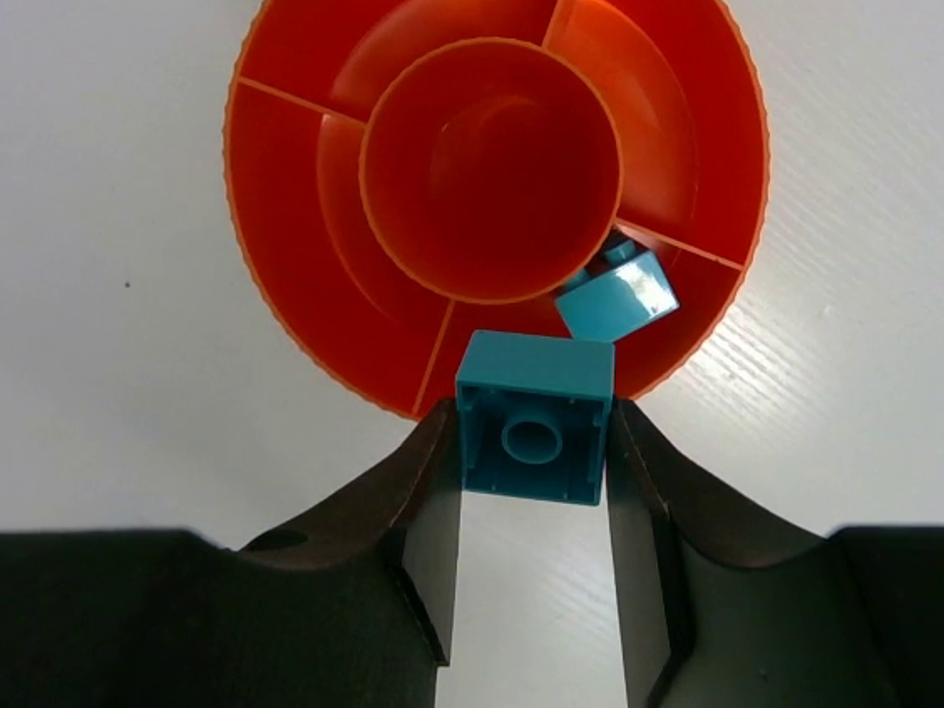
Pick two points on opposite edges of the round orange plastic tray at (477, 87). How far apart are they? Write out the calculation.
Physical span ≈ 14.5 cm
Edges: (225, 160), (767, 160)
Span in the image = 767 - 225 = 542 px
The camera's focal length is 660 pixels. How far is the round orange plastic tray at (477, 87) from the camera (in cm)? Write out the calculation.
Distance from the camera = focal length * physical span / span in the image = 660 * 14.5 / 542 = 17.7 cm
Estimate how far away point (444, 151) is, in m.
0.212
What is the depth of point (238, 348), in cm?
28.1
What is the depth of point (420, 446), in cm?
11.0
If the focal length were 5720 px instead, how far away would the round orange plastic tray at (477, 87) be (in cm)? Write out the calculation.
Distance from the camera = focal length * physical span / span in the image = 5720 * 14.5 / 542 = 153.0 cm
